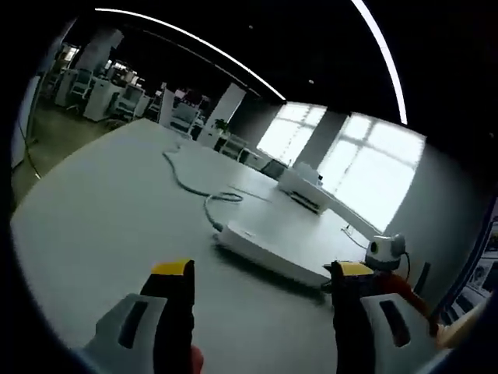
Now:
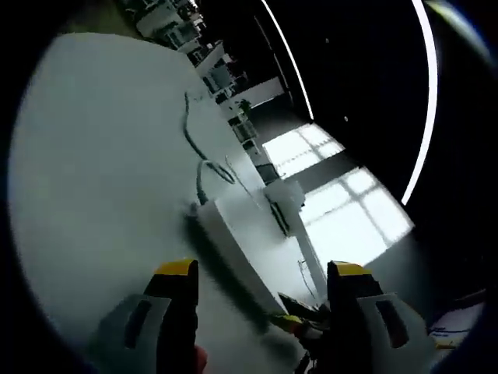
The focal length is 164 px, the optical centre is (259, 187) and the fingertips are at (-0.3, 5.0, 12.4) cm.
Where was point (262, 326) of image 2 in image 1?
[319, 298]
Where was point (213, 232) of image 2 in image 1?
[241, 249]
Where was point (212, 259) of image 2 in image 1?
[253, 268]
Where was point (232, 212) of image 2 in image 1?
[258, 224]
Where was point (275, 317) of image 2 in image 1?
[323, 287]
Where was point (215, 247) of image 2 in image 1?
[250, 259]
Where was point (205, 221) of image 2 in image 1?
[229, 244]
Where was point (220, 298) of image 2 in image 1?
[272, 292]
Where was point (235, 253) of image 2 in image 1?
[269, 257]
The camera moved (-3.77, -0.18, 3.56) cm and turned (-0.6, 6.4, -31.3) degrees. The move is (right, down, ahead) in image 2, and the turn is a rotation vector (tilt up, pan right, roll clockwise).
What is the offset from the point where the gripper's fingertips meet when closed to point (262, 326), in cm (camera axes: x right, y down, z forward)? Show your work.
Same point in image 1: (319, 298)
Lens distortion: too large to triangulate
Depth by eye ≈ 19.4 cm
Right of the camera ≈ 0.4 cm
Down from the camera ≈ 22.4 cm
Offset = (right, down, depth) - fingertips = (0.4, 22.4, 19.4) - (-0.3, 5.0, 12.4) = (0.7, 17.4, 7.0) cm
Would closing now pinch that exact spot? no
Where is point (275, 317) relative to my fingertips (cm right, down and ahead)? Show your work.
Same point in image 1: (323, 287)
Lens distortion: too large to triangulate
Depth by eye ≈ 18.5 cm
Right of the camera ≈ 2.2 cm
Down from the camera ≈ 19.2 cm
Offset = (right, down, depth) - fingertips = (2.2, 19.2, 18.5) - (-0.3, 5.0, 12.4) = (2.5, 14.2, 6.1) cm
Would closing now pinch that exact spot? no
